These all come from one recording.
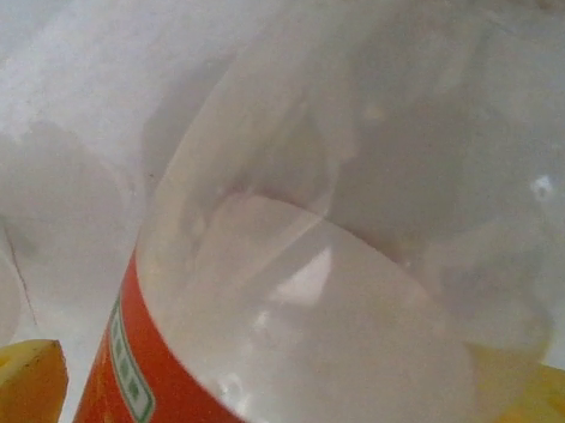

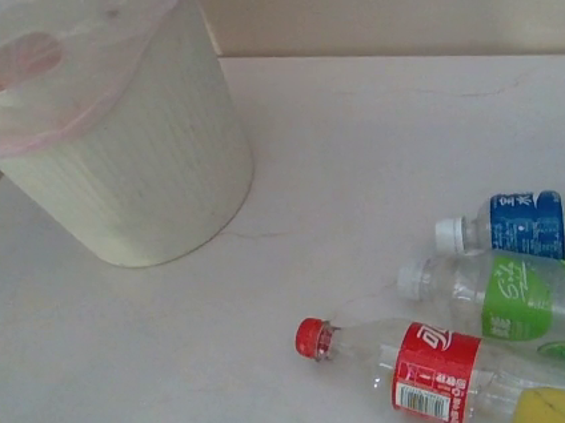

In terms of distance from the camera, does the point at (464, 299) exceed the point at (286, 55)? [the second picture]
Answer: nope
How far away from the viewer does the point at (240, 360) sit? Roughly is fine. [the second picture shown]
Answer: 445 millimetres
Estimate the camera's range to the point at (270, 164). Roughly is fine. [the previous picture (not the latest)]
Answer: 97 millimetres
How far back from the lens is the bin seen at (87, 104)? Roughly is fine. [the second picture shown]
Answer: 376 millimetres
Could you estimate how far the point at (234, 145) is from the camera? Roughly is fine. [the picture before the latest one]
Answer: 96 millimetres
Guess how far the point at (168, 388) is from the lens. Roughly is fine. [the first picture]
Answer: 61 millimetres
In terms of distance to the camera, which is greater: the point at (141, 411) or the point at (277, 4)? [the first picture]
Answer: the point at (277, 4)
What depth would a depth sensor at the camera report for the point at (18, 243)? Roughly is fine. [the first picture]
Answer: 119 millimetres
